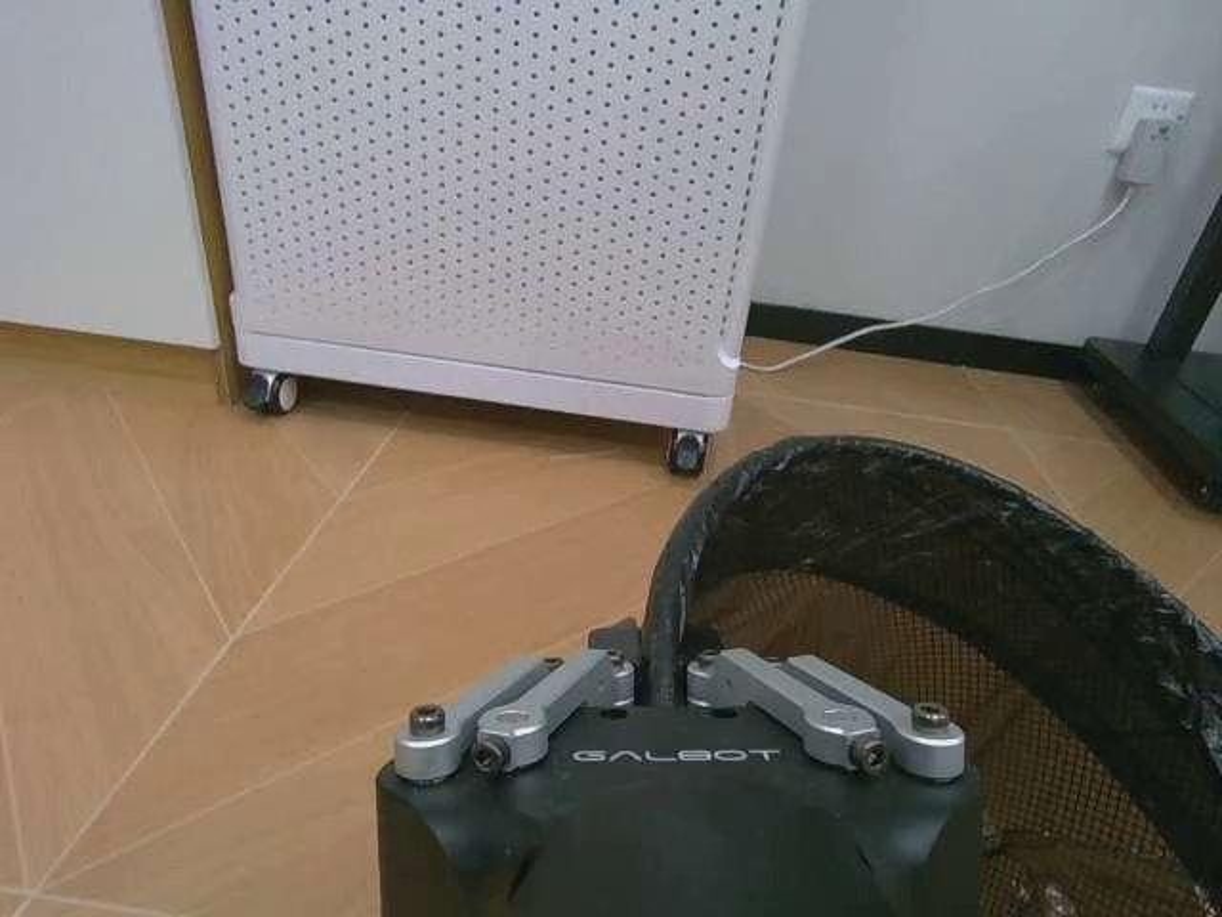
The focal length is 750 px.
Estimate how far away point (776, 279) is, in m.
1.227
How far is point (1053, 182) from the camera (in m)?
1.103
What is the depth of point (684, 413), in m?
0.811
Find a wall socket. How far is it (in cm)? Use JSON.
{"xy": [1148, 127], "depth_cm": 102.8}
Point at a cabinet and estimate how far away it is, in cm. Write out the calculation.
Location: (497, 191)
Edges: (228, 234), (760, 234)
Size in pixels = 760 - 228 = 532 px
Real size ~ 54.2 cm
Depth = focal length * real size / size in pixels = 750 * 54.2 / 532 = 76.4 cm
